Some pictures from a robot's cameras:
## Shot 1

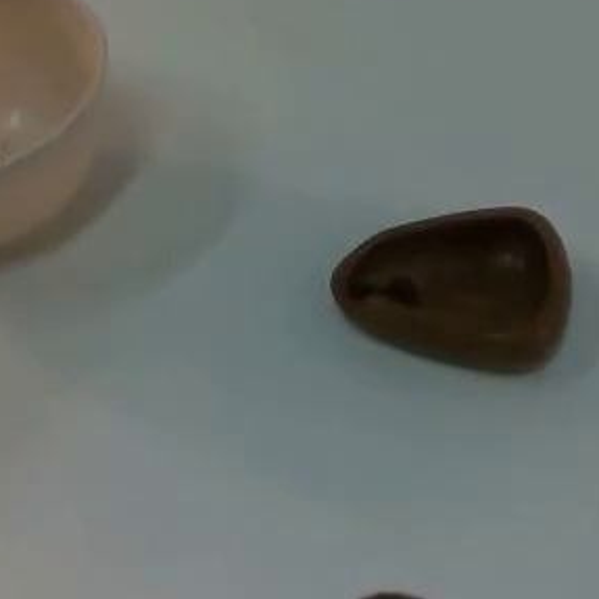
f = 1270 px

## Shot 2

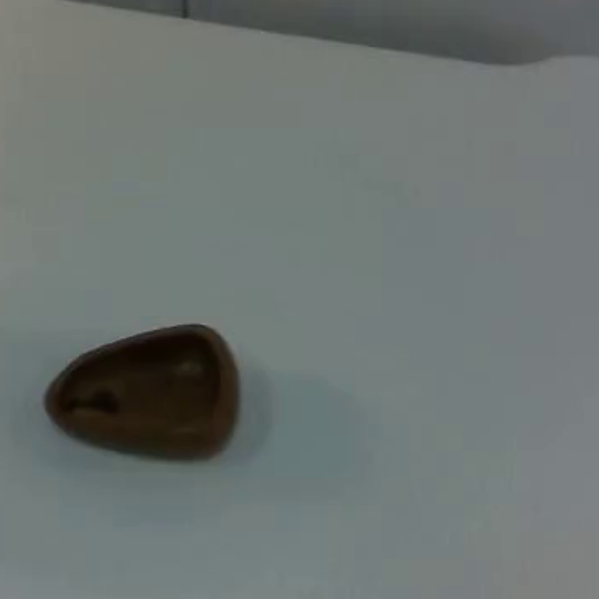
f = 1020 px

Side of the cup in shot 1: right.
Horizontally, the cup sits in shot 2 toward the left.
